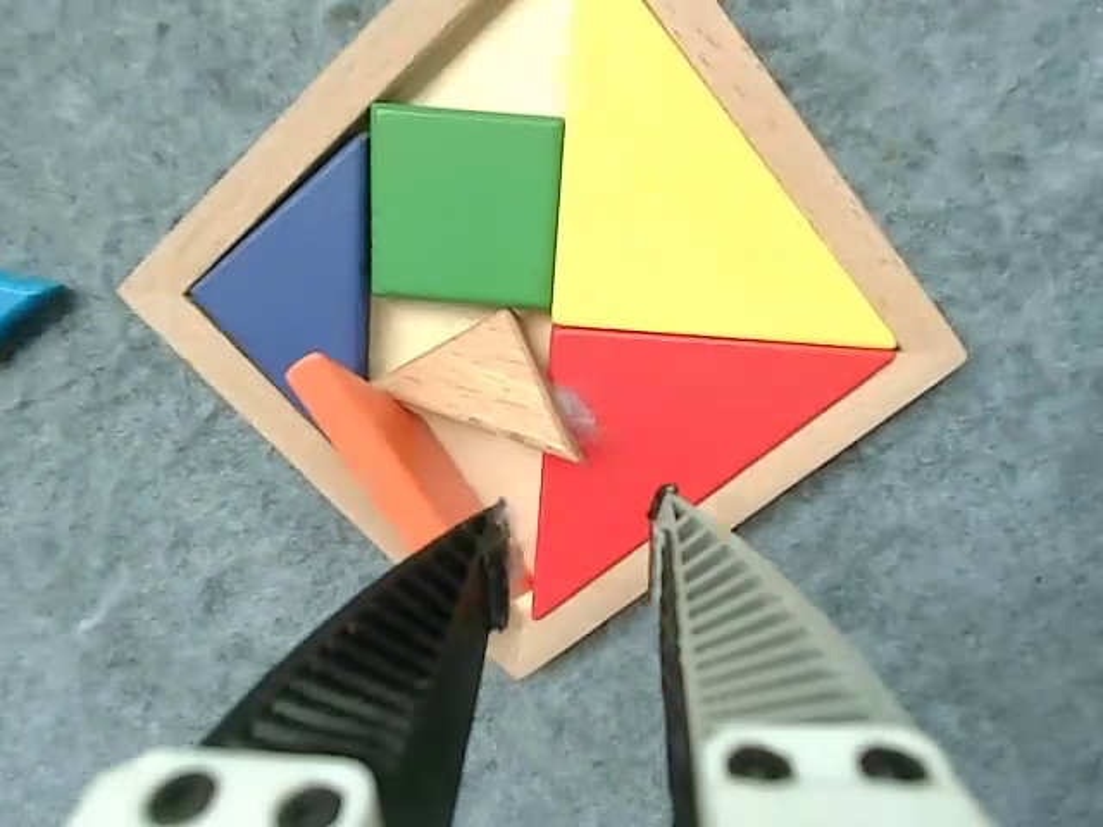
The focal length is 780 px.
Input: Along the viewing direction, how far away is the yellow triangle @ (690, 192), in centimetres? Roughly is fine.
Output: approx. 15 centimetres
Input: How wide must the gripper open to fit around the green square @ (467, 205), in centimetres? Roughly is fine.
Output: approx. 3 centimetres
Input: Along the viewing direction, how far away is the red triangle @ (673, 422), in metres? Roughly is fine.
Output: approx. 0.16 metres
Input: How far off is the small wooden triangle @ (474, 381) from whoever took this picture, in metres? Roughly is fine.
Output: approx. 0.16 metres
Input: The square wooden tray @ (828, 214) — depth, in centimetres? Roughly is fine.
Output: approx. 15 centimetres
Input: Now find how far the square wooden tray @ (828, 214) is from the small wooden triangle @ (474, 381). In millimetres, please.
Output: approx. 75 millimetres
